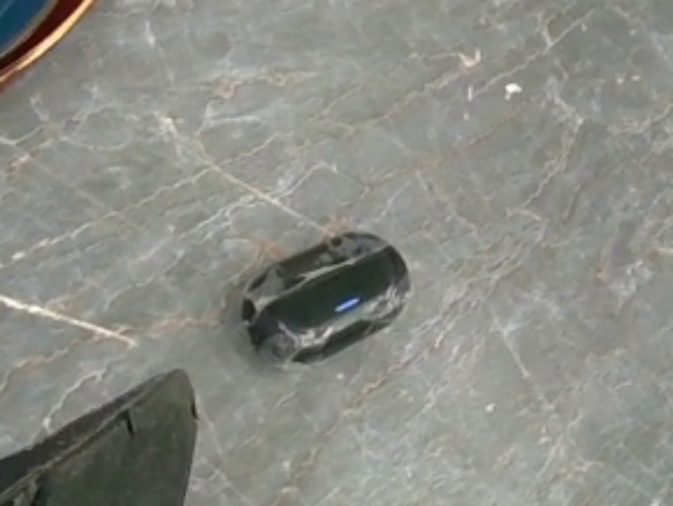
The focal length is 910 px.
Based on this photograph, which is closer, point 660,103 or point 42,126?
point 42,126

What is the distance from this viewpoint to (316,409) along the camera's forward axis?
0.341 metres

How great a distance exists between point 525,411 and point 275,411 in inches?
4.05

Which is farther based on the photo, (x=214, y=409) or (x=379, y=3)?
(x=379, y=3)

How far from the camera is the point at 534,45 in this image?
440 millimetres

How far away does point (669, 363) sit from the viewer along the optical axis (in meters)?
0.393

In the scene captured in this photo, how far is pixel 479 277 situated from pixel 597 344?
0.199 feet

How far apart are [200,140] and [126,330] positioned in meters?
0.083

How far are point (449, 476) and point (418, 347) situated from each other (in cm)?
5.2

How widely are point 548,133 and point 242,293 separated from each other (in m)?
0.168

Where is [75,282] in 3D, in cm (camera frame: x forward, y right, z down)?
(33.6, -9.1, 1.0)

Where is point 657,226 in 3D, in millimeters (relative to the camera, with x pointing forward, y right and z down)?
(420, 153, -13)

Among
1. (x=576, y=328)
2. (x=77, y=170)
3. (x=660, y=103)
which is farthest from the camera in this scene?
(x=660, y=103)

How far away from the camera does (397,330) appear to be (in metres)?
0.363

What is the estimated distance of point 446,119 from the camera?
408 millimetres

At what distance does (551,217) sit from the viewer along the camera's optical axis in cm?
40.5

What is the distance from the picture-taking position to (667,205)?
427 millimetres

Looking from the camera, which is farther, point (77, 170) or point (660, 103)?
point (660, 103)

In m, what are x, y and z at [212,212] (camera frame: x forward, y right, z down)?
(0.360, -0.047, -0.015)

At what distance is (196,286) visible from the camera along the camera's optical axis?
34.7 centimetres

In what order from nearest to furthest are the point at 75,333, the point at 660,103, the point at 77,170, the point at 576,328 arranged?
1. the point at 75,333
2. the point at 77,170
3. the point at 576,328
4. the point at 660,103

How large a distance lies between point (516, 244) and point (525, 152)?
0.159 feet

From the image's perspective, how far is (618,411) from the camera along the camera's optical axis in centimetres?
37.6
